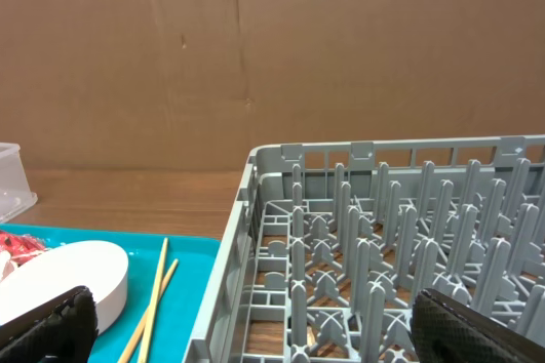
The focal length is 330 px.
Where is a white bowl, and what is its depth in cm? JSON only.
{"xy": [87, 263], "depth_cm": 35.2}
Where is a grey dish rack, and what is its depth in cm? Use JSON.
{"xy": [324, 251], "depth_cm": 36.7}
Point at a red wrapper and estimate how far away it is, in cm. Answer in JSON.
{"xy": [24, 246], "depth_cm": 38.9}
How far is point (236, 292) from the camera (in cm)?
27.0
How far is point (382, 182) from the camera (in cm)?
42.7
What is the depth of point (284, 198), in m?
0.490
